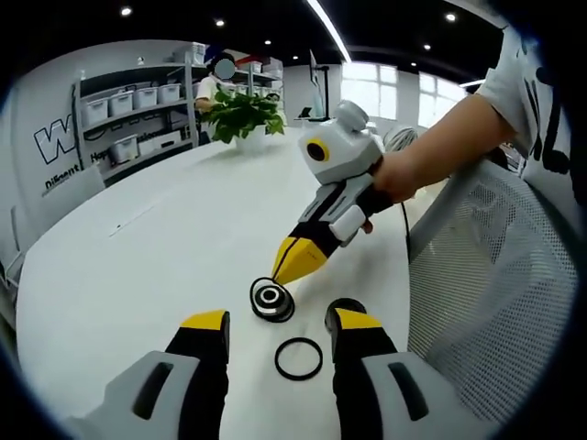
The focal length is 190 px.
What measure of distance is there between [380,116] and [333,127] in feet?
17.09

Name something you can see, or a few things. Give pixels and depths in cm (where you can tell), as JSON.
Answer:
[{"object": "loose ring", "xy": [300, 358]}, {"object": "wheel", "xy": [272, 301], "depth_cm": 18.5}]

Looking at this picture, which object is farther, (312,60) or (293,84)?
(293,84)

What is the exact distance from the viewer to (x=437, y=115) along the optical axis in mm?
3319

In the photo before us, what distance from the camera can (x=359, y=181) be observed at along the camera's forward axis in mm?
176

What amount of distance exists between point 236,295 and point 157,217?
0.30 metres

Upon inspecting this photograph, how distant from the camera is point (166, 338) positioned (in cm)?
15.3

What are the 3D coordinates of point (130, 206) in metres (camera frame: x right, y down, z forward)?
(-0.471, -0.050, 0.430)

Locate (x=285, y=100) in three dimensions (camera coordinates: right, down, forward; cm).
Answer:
(-12.6, -325.8, 440.0)

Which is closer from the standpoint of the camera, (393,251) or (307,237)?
(307,237)

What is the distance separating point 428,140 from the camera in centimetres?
18.8

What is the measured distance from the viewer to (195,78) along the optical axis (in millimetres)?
2021

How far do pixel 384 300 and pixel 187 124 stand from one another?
295.1 cm

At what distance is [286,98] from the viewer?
14.320 feet

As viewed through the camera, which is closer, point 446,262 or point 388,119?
point 446,262

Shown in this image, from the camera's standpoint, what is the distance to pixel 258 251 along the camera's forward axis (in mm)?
277

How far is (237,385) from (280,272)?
116mm

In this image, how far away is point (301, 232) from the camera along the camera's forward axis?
19.7 cm
